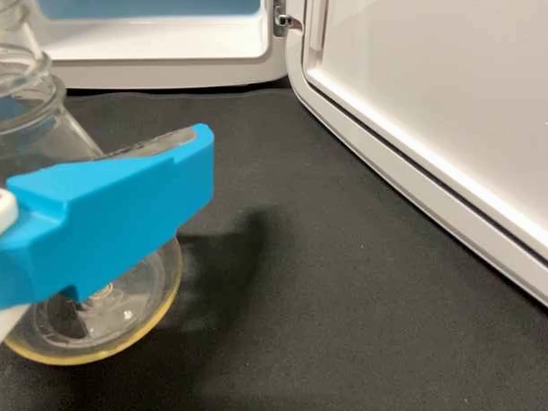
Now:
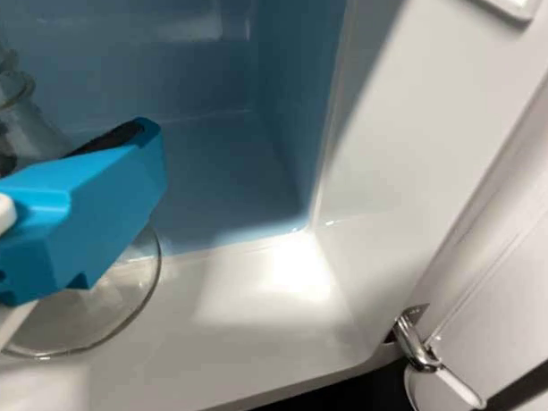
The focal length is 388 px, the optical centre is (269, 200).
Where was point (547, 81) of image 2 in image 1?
out of view
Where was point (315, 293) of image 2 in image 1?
[246, 39]
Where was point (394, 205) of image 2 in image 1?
out of view
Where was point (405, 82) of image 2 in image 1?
out of view
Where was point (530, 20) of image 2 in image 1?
out of view
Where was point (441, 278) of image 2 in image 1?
out of view
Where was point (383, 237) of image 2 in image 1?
out of view
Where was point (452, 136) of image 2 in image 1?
out of view
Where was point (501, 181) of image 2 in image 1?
out of view
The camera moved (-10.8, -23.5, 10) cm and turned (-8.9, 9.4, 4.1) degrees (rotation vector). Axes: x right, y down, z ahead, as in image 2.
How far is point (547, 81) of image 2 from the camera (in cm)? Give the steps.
In image 1: out of view, so can't triangulate
Depth by eye ≈ 8.1 cm
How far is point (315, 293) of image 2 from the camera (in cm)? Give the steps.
In image 1: (246, 39)
Lens distortion: small
Without the rotation = (246, 39) rotated by (8.9, -9.4, -4.1) degrees = (161, -38)
Disparity in y = -38 - 293 = -331 px
Pixels from centre = -38 - 200 = -238 px
Depth = (focal length · move down - pixels from centre · move ahead) / disparity = (388 · (-23.5) - (-238) · 10) / (-331) = (-9118 - (-2380)) / (-331) = -6738 / (-331) = 20.4 cm
